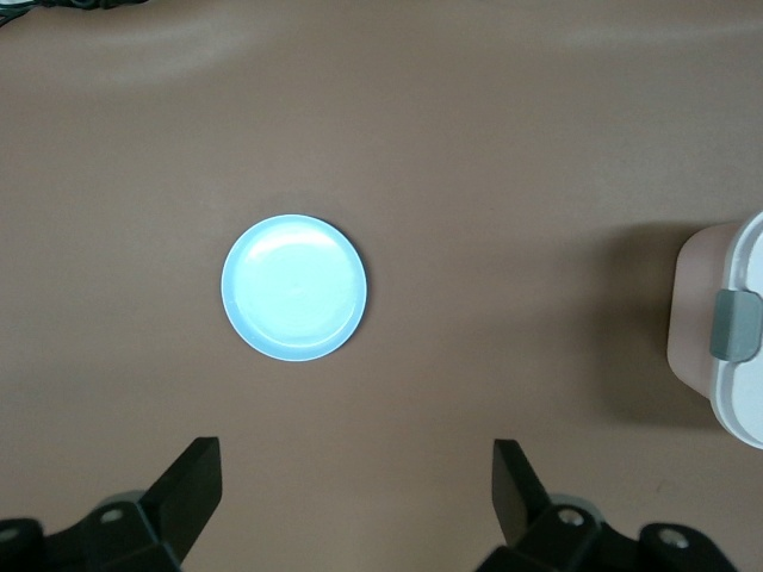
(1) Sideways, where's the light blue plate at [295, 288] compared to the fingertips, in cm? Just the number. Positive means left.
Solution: 10.6
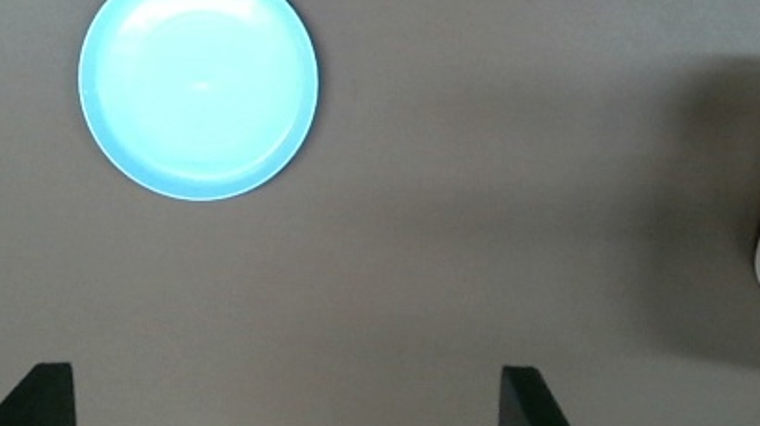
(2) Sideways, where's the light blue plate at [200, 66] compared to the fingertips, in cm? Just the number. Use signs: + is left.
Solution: 9.4
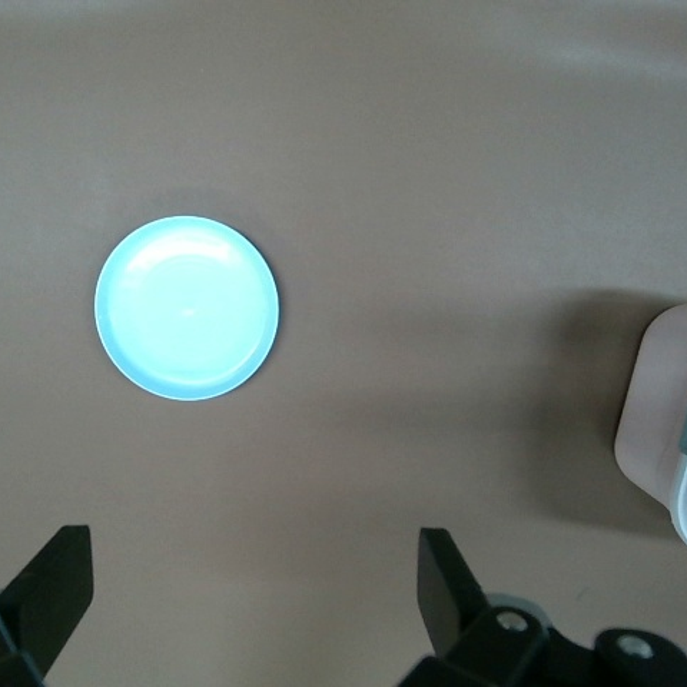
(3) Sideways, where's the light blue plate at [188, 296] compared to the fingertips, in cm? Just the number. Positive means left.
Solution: 9.4
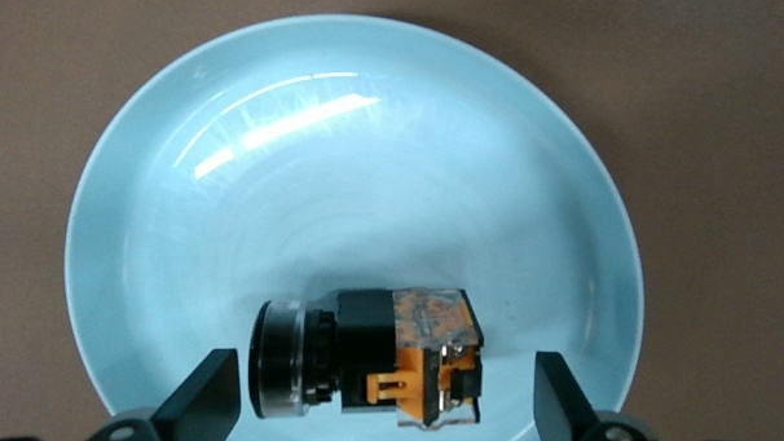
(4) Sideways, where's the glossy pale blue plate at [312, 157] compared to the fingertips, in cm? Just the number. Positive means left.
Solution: 2.4
